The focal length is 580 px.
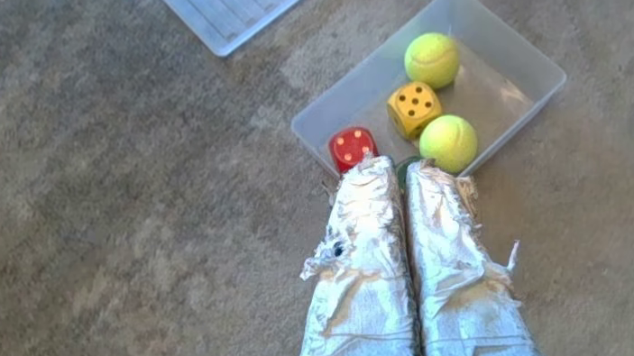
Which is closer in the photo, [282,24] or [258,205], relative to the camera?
[258,205]

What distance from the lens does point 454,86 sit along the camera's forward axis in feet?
2.409

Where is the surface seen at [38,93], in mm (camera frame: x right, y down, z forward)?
(-376, -113, 806)

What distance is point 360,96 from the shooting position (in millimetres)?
743

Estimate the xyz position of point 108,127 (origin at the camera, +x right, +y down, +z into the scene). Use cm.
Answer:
(-27.2, -6.5, 77.4)

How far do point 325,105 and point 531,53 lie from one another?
10.12 inches

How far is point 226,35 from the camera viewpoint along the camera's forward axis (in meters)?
0.804

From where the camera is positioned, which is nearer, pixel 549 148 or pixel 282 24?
pixel 549 148

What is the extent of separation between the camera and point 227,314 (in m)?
0.668

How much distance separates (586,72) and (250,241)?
0.474m

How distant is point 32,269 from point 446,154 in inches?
20.33

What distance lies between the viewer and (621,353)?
600mm

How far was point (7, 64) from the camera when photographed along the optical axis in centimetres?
82.9

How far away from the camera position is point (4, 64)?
0.830 m

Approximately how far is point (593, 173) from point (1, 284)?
730 millimetres

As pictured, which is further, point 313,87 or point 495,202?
point 313,87

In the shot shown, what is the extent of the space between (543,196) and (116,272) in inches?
20.44

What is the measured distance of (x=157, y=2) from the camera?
0.838m

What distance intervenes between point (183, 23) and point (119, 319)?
1.330 feet

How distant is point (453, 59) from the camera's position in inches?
27.25

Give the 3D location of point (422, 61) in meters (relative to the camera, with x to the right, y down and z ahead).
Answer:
(0.124, -0.137, 0.686)
